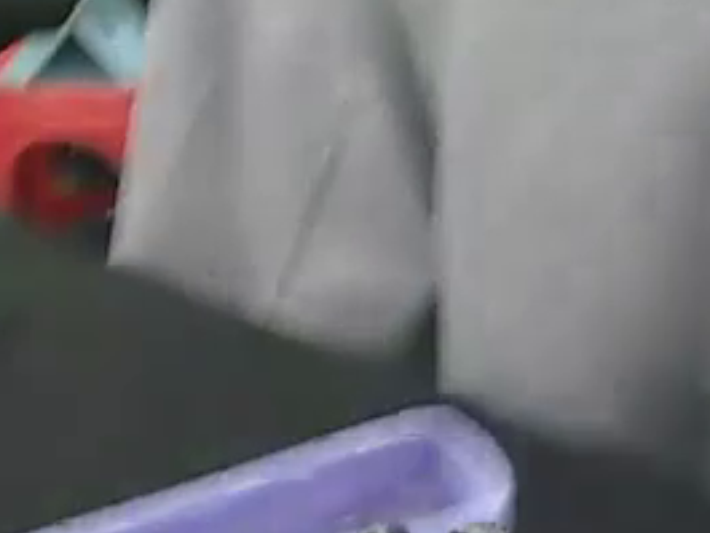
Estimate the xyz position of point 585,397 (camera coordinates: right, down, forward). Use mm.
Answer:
(116, 66, 601)

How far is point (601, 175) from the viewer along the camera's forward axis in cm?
56.4

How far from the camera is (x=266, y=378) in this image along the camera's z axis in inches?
22.14

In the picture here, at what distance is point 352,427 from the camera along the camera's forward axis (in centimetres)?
52.8

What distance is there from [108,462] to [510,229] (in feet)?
0.719

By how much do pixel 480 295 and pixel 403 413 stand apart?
0.105m

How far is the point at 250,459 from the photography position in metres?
0.513

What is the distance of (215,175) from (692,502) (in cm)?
34.3

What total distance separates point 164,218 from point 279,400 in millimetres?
194

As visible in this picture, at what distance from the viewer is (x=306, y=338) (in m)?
0.591

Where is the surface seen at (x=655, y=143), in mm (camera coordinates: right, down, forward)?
(137, -57, 547)

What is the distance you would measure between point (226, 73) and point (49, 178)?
0.974 metres

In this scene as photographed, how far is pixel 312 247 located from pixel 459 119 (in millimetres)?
125

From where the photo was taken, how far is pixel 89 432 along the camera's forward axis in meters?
0.533

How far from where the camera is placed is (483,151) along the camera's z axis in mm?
595

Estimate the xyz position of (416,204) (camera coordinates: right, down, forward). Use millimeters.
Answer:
(33, -33, 655)

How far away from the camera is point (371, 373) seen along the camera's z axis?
560mm

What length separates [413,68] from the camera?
63.5 cm
